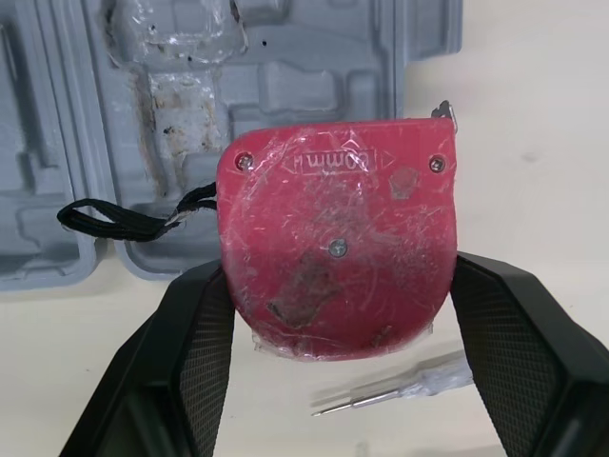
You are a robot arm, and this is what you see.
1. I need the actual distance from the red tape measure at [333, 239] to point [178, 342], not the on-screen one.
4.1 cm
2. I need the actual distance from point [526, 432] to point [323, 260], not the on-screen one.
5.1 cm
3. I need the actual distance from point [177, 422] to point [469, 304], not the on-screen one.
7.0 cm
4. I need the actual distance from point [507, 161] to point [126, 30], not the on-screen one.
18.2 cm
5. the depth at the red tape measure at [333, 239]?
8.8 cm
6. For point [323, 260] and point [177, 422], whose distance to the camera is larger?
point [323, 260]
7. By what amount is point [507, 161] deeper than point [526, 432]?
11.8 cm
